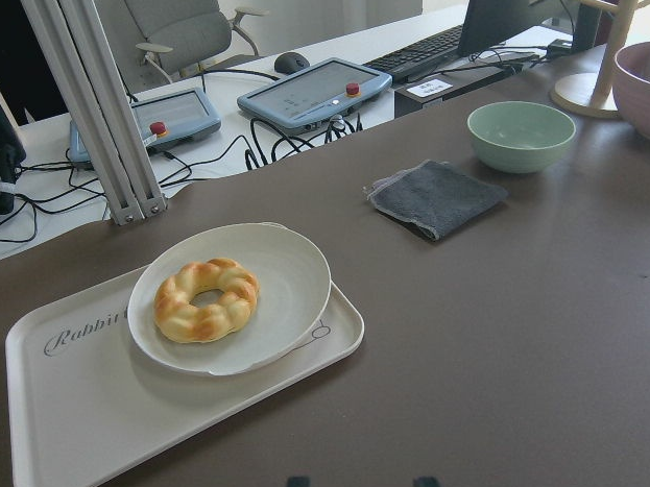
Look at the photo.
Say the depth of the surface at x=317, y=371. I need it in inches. 16.9 in or so.
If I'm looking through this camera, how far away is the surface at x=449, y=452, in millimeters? The camera is 365 mm from the surface at x=449, y=452.
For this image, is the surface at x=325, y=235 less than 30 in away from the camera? Yes
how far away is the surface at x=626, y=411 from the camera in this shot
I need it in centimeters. The depth is 37.7 cm.
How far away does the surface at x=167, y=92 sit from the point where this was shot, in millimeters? 1199 mm, roughly.
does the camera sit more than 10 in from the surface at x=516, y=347 Yes
